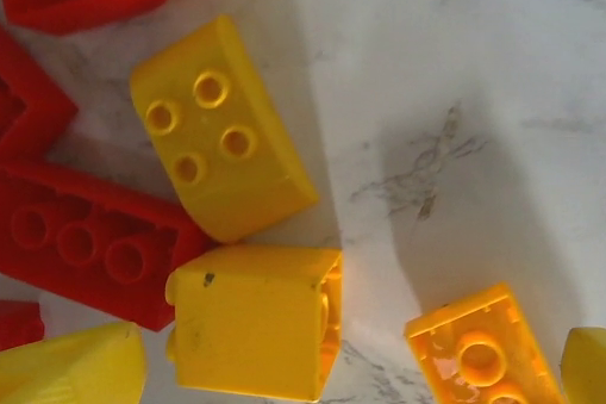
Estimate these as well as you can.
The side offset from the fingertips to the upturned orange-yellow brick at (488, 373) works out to 3.7 centimeters right.
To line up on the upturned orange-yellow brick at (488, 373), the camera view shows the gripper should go down.
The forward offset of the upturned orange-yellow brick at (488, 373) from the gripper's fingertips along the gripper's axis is 2.4 centimeters.
